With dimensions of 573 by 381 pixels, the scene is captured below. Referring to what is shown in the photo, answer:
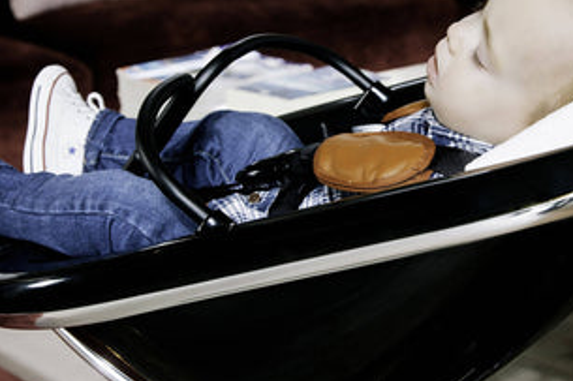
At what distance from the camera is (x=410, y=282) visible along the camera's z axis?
753 mm

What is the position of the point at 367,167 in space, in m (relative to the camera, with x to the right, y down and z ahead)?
(0.06, -0.02, 0.86)

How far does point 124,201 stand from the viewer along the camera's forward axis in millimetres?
972

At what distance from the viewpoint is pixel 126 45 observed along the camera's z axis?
2768 mm

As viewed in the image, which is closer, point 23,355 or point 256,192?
point 256,192

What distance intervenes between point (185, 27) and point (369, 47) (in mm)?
566

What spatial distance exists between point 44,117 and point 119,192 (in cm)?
31

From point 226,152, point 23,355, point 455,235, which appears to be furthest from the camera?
point 23,355

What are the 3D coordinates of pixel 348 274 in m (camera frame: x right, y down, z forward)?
(0.04, 0.06, 0.75)

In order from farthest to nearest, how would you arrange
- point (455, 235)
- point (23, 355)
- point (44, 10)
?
point (44, 10) > point (23, 355) > point (455, 235)

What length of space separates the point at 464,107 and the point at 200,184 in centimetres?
34

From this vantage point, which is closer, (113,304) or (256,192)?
(113,304)

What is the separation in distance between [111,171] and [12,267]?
0.12 metres

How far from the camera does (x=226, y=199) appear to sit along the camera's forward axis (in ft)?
3.59

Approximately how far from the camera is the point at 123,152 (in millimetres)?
1240

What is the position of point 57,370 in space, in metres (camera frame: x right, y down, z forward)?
(-0.37, 0.29, 1.88)

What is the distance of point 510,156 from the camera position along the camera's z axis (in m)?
0.80

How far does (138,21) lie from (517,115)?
1971 millimetres

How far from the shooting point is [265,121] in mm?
1169

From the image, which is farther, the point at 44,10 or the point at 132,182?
the point at 44,10

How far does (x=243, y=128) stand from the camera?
3.83 feet

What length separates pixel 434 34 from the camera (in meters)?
3.30

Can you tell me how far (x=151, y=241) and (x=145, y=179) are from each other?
101mm
